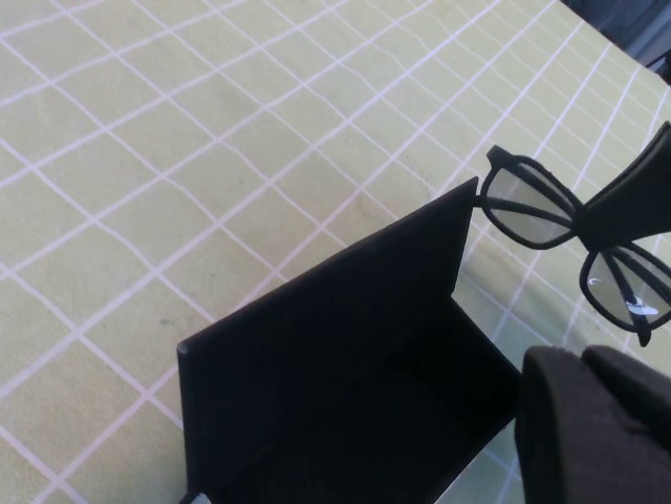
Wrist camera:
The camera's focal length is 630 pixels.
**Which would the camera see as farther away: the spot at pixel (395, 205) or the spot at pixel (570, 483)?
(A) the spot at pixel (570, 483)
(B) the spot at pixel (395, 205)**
(B)

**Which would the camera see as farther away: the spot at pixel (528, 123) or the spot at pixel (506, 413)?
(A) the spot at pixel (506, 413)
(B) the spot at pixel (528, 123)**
(B)

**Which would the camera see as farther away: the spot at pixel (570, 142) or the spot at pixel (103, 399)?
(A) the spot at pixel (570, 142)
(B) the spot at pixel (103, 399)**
(A)

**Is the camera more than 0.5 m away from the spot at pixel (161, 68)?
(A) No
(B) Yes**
(A)

